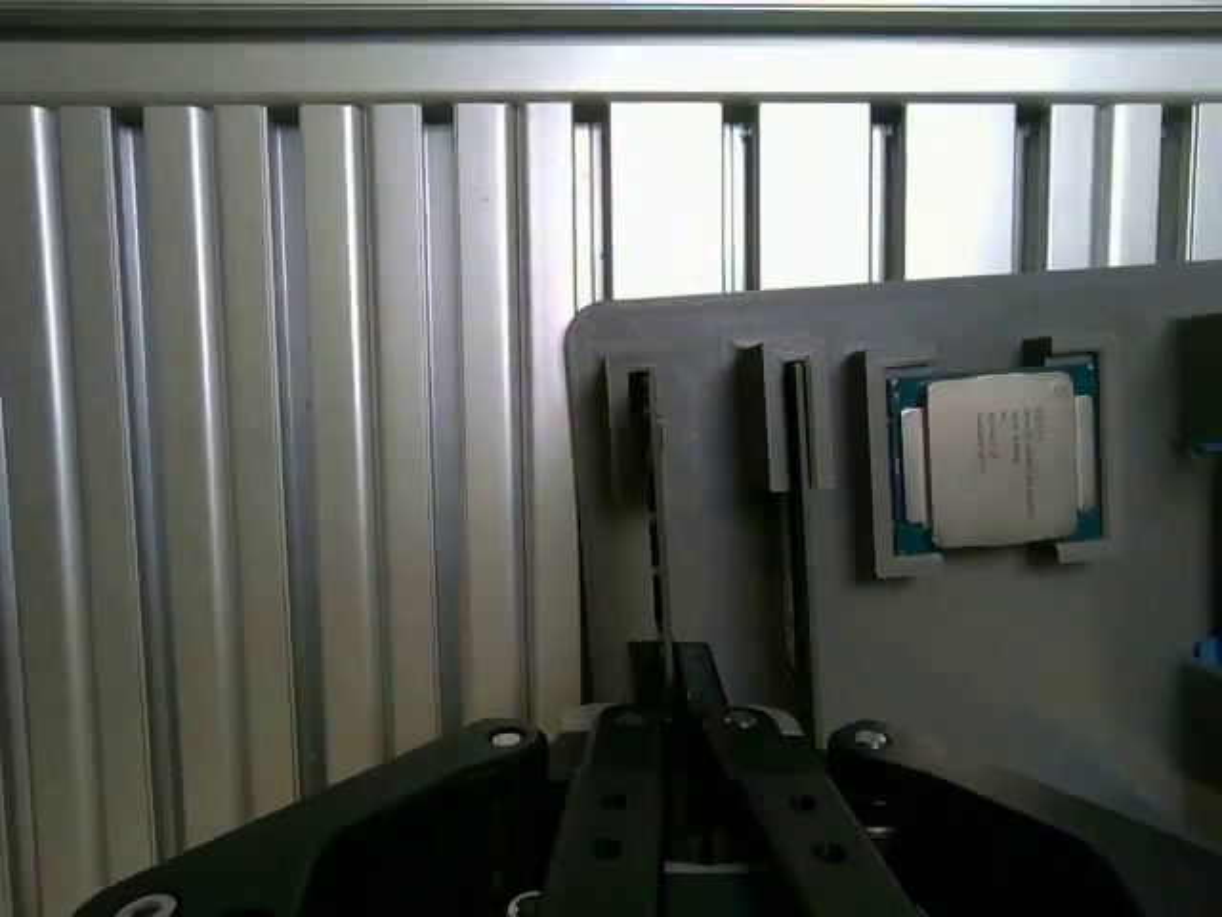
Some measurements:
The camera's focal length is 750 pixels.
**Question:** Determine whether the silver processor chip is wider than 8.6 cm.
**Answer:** No.

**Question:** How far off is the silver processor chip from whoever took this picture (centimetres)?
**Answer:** By my estimate, the silver processor chip is 18.6 cm from the camera.

